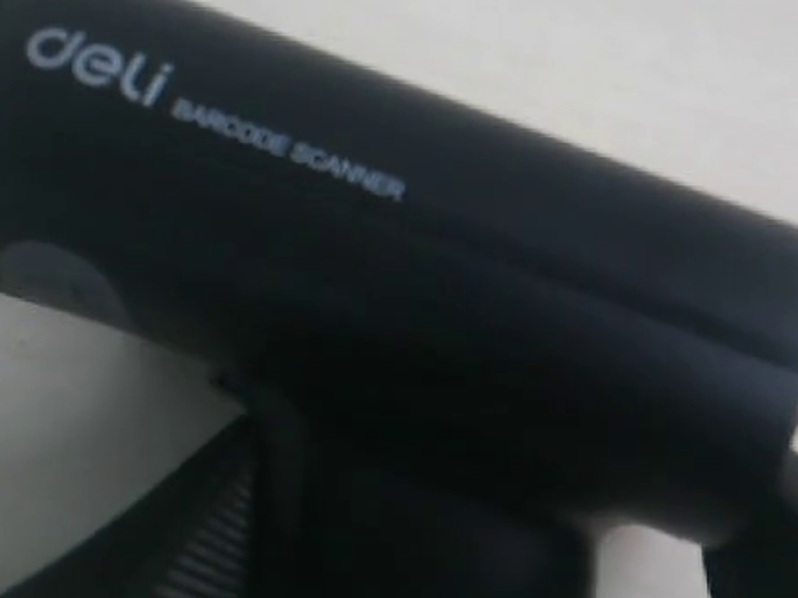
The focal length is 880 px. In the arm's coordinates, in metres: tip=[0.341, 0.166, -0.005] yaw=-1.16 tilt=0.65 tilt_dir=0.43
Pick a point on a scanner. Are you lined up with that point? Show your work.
Scanner: at (372, 274)
Spot straight below the gripper: (488, 469)
Offset right in the image ≈ -0.013 m
Offset up in the image ≈ 0.018 m
Image right, in the arm's axes = (cos(yaw), sin(yaw)) = (cos(-1.16), sin(-1.16)) = (0.399, -0.917)
Image up, in the arm's axes = (-sin(yaw), cos(yaw)) = (0.917, 0.399)
Move = offset right * image right + offset up * image up = -0.013 * (0.399, -0.917) + 0.018 * (0.917, 0.399) = (0.011, 0.019) m
Goal = tip + move = (0.341, 0.166) + (0.011, 0.019) = (0.352, 0.185) m
Distance to move = sqrt(0.011^2 + 0.019^2) = 0.022 m
Lined up (within 0.02 m)? 0.022 >= 0.02, so no
